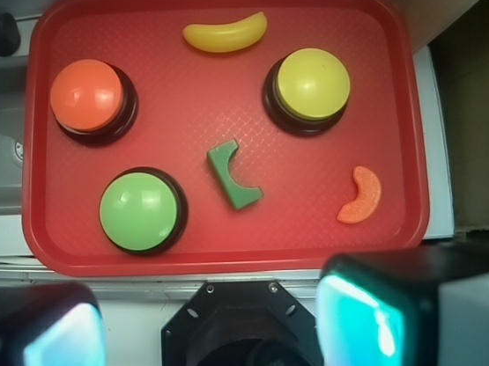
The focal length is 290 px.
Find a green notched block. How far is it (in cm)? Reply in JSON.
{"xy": [225, 180], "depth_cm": 28.0}
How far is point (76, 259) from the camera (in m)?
0.284
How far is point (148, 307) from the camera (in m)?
0.295
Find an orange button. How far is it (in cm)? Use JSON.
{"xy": [88, 97], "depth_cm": 26.6}
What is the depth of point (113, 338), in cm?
29.3
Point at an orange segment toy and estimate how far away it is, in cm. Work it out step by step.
Location: (361, 196)
Edge pixels: (352, 223), (371, 171)
Span in pixels = √((371 - 352)² + (223 - 171)²) = 55 px
Real span ≈ 5.7 cm
Depth = focal length × real span / span in pixels = 290 × 5.7 / 55 = 30.1 cm
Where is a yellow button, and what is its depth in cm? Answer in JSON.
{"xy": [312, 84], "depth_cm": 27.1}
